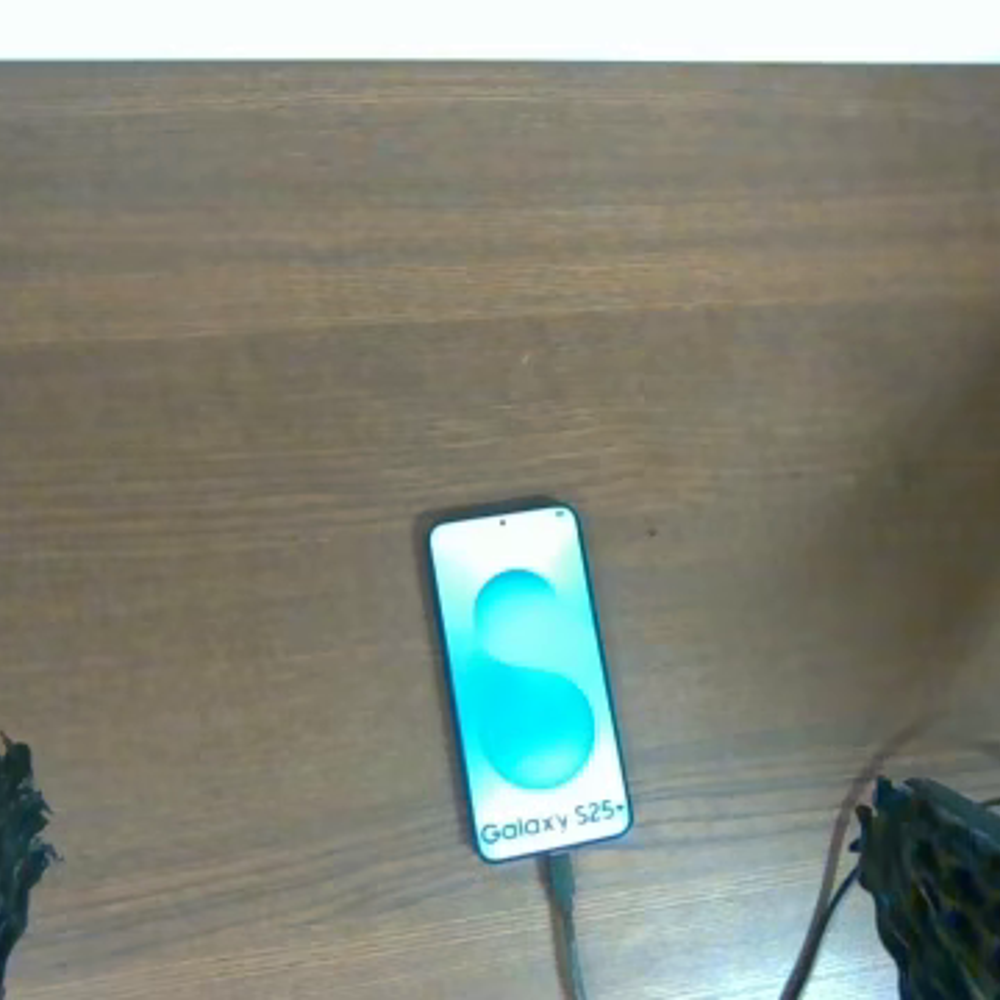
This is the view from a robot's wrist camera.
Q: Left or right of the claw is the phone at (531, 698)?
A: right
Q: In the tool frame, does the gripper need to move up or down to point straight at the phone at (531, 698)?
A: down
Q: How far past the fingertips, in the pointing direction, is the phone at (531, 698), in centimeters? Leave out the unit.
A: 26.8
